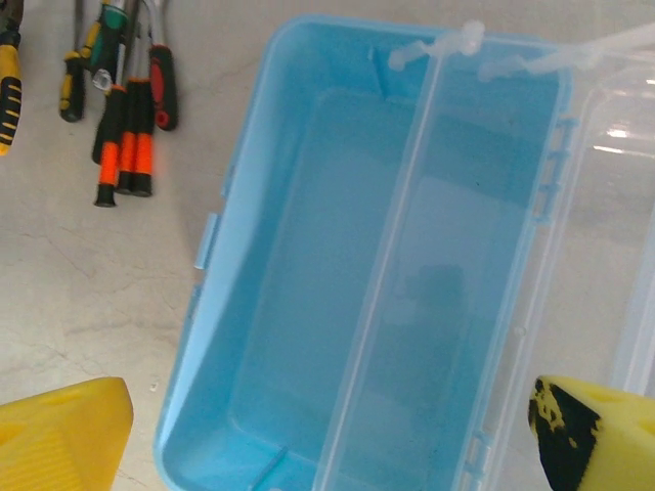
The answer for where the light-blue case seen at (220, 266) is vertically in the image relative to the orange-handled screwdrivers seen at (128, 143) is down.
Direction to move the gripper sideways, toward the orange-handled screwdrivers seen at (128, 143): left.
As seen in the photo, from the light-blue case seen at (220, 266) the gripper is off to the right.
